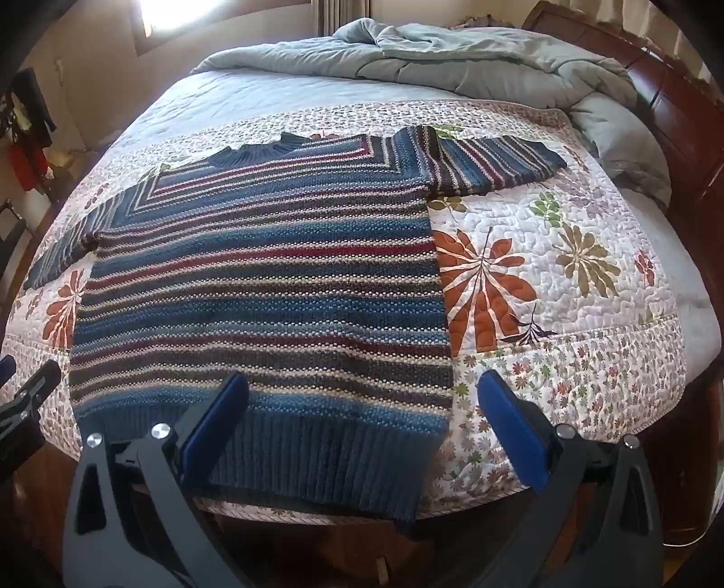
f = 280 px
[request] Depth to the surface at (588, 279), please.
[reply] 27.4 centimetres
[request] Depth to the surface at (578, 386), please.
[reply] 21.5 centimetres
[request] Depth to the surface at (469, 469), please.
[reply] 18.7 centimetres
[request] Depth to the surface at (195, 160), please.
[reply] 44.0 centimetres
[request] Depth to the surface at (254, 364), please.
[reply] 22.5 centimetres
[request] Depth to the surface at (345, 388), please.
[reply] 21.5 centimetres
